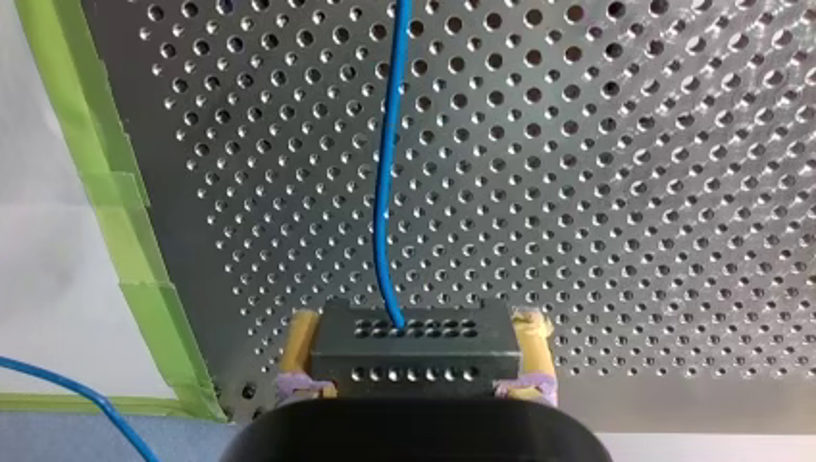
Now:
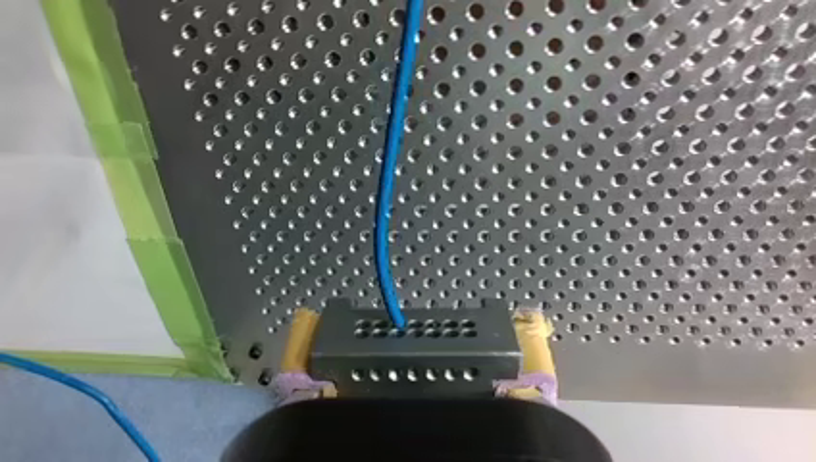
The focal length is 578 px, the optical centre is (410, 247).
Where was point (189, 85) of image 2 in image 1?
[180, 136]
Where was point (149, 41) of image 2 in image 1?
[140, 96]
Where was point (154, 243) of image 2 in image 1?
[147, 287]
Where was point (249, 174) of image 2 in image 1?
[239, 219]
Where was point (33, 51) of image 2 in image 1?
[26, 106]
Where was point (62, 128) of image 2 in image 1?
[55, 179]
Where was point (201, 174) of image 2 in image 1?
[192, 220]
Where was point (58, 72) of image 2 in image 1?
[51, 126]
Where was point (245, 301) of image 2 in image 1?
[237, 341]
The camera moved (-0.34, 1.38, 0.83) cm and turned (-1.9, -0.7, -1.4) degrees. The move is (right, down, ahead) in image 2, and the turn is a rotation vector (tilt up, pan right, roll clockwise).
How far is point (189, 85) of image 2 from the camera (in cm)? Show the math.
In image 1: (180, 136)
Lens distortion: small
With the camera's turn undone = (180, 136) rotated by (1.9, 0.7, 1.4) degrees = (190, 111)
Shift in y = 111 − 85 = 26 px
Pixels from centre = 111 − 247 = -136 px
Depth = (focal length × move down − pixels from centre × move ahead) / shift = (578 × 1.38 − (-136) × 0.83) / 26 = (797.64 − (-112.88)) / 26 = 910.52 / 26 = 35.0 cm
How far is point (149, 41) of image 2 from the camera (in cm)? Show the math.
In image 1: (140, 96)
Lens distortion: small
With the camera's turn undone = (140, 96) rotated by (1.9, 0.7, 1.4) degrees = (150, 70)
Shift in y = 70 − 41 = 29 px
Pixels from centre = 70 − 247 = -177 px
Depth = (focal length × move down − pixels from centre × move ahead) / shift = (578 × 1.38 − (-177) × 0.83) / 29 = (797.64 − (-146.91)) / 29 = 944.55 / 29 = 32.6 cm
